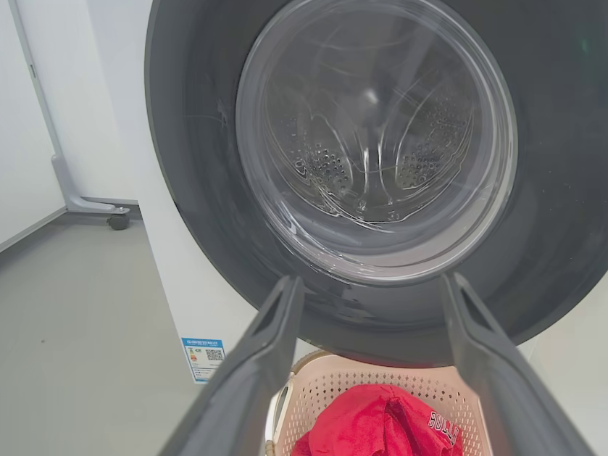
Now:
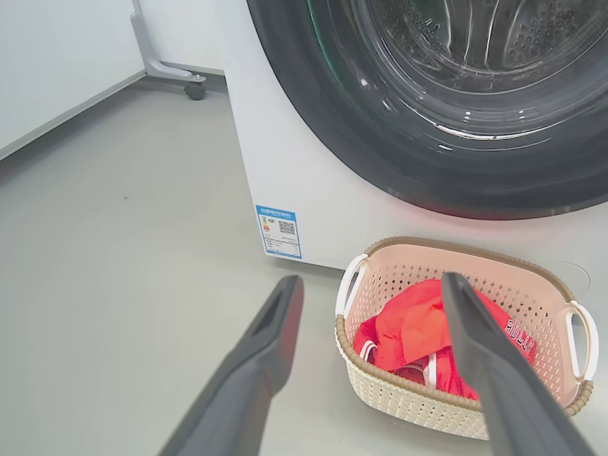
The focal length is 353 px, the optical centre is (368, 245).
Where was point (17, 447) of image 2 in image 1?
out of view
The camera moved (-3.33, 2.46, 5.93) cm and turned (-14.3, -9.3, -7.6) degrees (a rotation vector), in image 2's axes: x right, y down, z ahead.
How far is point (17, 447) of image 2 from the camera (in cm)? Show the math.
Same point in image 1: out of view, so can't triangulate
Depth ~ 32.5 cm
